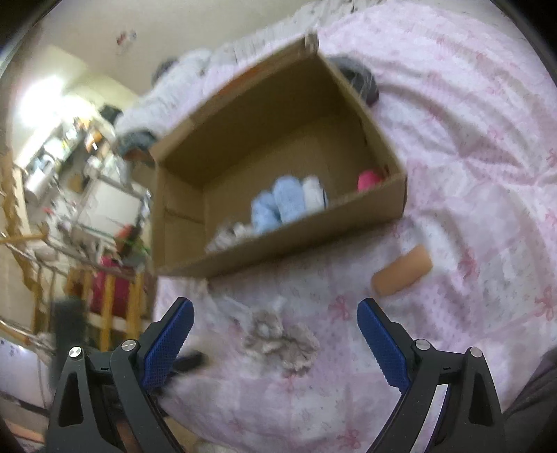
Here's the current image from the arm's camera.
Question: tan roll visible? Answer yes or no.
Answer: yes

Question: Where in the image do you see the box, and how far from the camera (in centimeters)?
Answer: 296,236, 17.9 cm

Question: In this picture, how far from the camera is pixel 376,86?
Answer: 24.0 cm

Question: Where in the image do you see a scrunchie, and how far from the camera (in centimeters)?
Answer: 278,340, 19.0 cm

